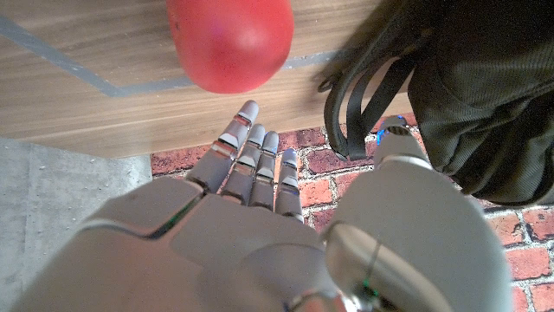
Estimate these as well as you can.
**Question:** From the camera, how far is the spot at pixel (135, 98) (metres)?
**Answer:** roughly 0.244 m

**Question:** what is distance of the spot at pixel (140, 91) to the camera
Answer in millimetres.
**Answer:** roughly 232 mm

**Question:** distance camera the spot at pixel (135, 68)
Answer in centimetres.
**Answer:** roughly 19.5 cm

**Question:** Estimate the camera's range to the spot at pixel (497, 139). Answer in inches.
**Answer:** roughly 7.1 in

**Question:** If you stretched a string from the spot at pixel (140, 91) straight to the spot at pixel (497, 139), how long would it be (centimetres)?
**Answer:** roughly 38.1 cm

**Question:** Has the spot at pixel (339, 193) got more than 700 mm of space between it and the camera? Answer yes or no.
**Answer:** no

